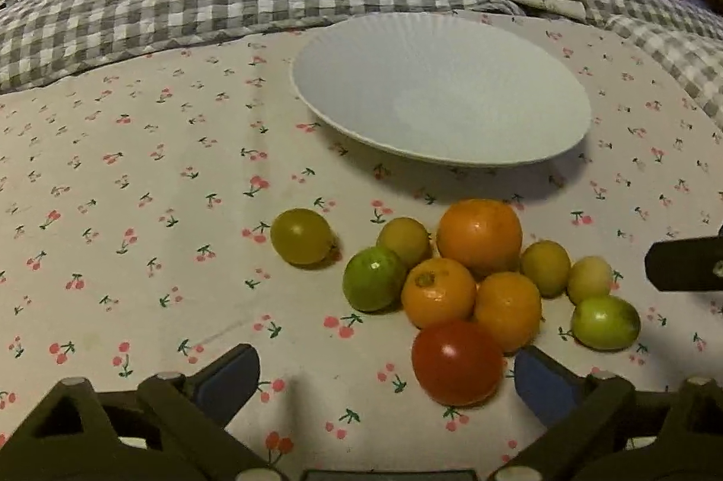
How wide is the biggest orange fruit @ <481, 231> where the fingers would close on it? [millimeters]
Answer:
43mm
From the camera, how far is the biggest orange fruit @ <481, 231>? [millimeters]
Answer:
207mm
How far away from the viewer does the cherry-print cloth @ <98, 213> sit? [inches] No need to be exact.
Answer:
9in
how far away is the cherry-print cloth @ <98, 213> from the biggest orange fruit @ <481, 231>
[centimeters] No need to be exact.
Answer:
23cm
